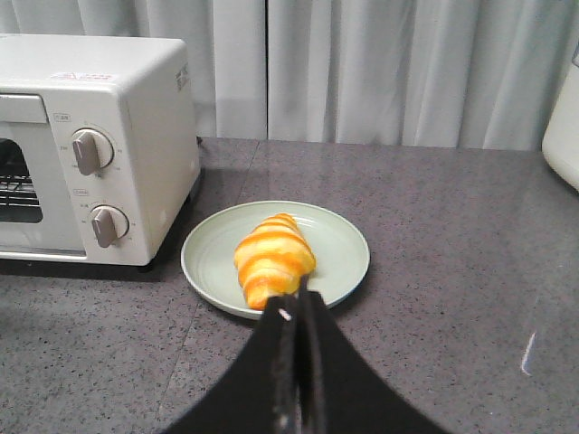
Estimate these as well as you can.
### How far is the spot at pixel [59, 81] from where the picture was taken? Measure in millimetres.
360 mm

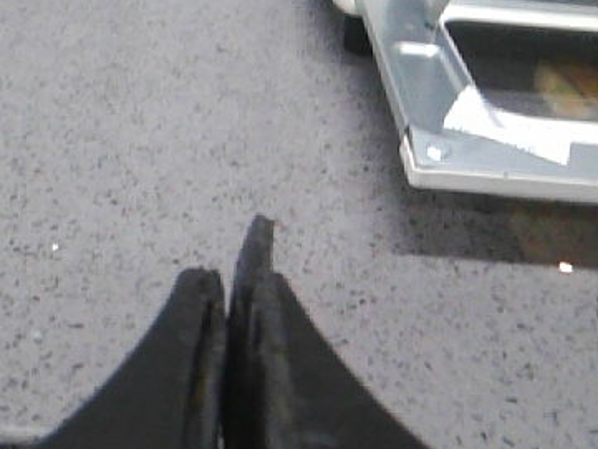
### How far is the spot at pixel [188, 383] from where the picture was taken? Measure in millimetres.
86 mm

